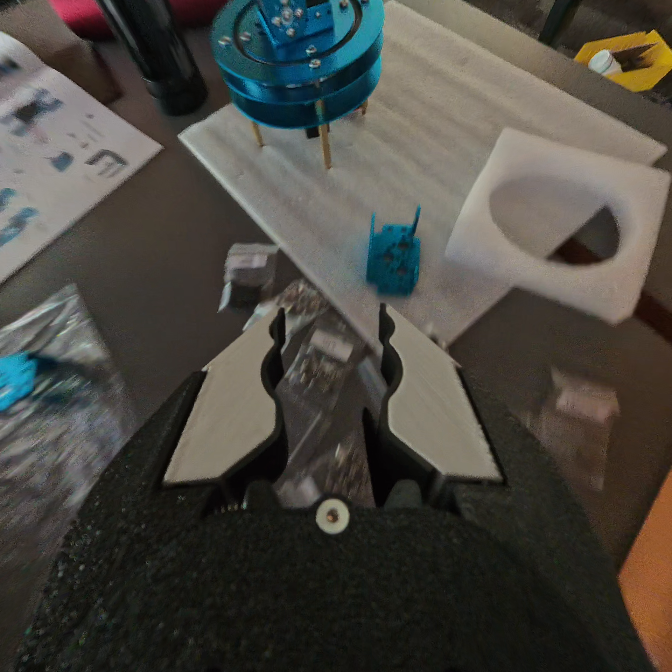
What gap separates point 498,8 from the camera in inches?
58.07

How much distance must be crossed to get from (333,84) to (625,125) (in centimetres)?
24.5

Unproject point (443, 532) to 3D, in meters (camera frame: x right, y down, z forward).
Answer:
(0.019, 0.034, 0.049)

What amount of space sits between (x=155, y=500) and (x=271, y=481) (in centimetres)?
2.7

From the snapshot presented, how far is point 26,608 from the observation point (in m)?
0.165

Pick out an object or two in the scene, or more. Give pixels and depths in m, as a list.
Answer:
- printed sheet (54, 163): 0.281 m
- U-bracket (394, 254): 0.211 m
- black cylinder (163, 54): 0.249 m
- yellow box (632, 62): 1.223 m

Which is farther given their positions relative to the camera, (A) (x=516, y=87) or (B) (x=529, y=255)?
(A) (x=516, y=87)

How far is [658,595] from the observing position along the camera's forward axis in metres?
0.130

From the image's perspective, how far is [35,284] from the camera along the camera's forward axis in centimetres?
23.8

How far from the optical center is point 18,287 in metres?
0.238

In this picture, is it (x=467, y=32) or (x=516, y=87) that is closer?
(x=516, y=87)

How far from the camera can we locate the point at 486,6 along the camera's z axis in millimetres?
1490

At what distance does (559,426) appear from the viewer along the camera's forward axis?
0.170 metres

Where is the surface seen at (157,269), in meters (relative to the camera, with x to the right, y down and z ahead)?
(-0.148, -0.055, 0.233)

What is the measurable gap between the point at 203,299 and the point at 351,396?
5.42 inches

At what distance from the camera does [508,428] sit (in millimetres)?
72

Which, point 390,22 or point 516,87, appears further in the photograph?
point 390,22

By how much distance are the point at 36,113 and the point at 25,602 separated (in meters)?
0.437
